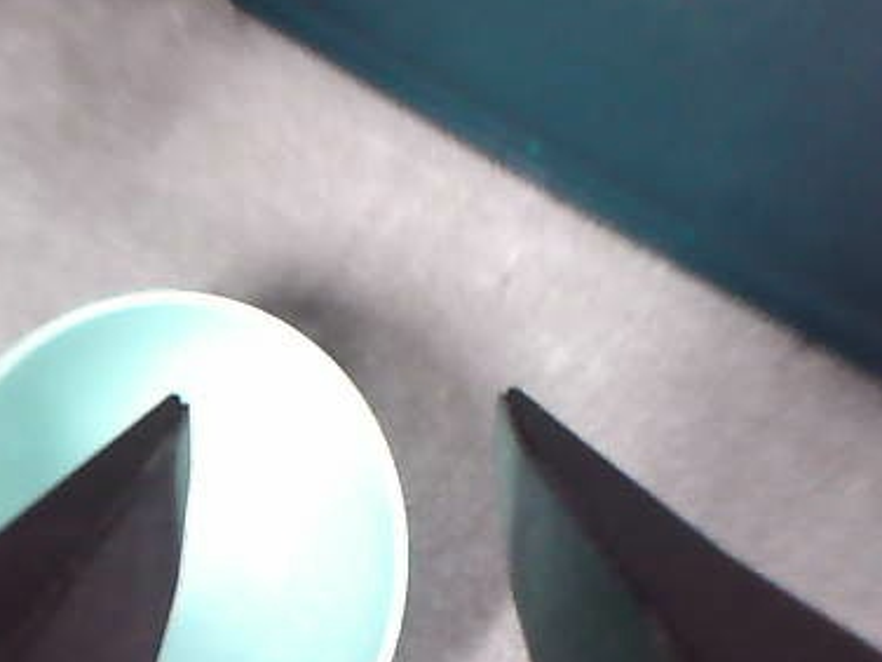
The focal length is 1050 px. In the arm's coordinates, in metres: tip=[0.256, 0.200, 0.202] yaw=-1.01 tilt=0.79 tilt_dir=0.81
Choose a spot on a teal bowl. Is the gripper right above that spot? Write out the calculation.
Teal bowl: at (285, 623)
Where the gripper would land: (486, 531)
Offset right in the picture ≈ -0.053 m
Offset up in the picture ≈ -0.023 m
Picture right, in the arm's axes = (cos(yaw), sin(yaw)) = (cos(-1.01), sin(-1.01)) = (0.532, -0.847)
Picture up, in the arm's axes = (-sin(yaw), cos(yaw)) = (0.847, 0.532)
Move = offset right × picture right + offset up × picture up = -0.053 × (0.532, -0.847) + (-0.023) × (0.847, 0.532) = (-0.048, 0.033) m
Goal = tip + move = (0.256, 0.200) + (-0.048, 0.033) = (0.208, 0.233) m
Distance to move = √((-0.048)² + 0.033²) = 0.058 m
Lined up (within 0.02 m)? 0.058 ≥ 0.02, so no
